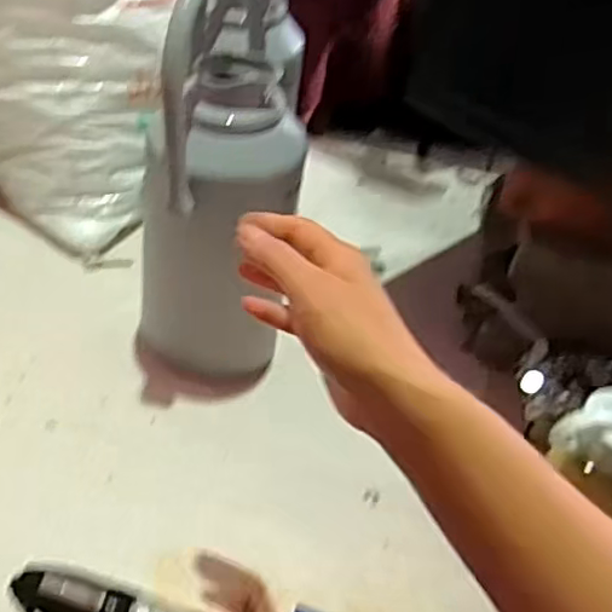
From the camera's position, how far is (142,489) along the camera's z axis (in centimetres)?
71.5

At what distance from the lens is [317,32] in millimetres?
1366

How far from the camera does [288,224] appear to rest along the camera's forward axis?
0.436m

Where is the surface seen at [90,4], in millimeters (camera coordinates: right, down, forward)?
(-275, -387, 849)

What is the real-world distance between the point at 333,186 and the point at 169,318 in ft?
1.388

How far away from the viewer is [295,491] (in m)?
0.734

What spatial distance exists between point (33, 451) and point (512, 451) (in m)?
0.532

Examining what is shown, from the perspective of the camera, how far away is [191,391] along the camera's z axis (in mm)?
812

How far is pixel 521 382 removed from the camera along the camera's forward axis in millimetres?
810

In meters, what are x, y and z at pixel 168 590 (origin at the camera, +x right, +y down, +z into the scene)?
(-0.124, 0.252, 0.634)

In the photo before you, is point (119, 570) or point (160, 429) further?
point (160, 429)

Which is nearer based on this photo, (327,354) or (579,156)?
(327,354)

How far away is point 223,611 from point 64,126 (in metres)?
0.624

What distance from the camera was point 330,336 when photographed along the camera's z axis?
0.362m

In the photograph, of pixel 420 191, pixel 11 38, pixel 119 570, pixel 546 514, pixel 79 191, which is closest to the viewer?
pixel 546 514

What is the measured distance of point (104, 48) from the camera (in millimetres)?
888

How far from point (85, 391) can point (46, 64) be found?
0.431m

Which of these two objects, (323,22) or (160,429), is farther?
(323,22)

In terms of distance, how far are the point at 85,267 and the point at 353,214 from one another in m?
0.412

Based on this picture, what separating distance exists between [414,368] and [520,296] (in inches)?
22.36

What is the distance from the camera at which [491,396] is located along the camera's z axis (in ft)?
2.899

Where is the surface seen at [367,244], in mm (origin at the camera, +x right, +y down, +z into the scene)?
(82, -90, 1056)

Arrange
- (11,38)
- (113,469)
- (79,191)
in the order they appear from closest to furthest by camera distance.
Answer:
(113,469) < (11,38) < (79,191)
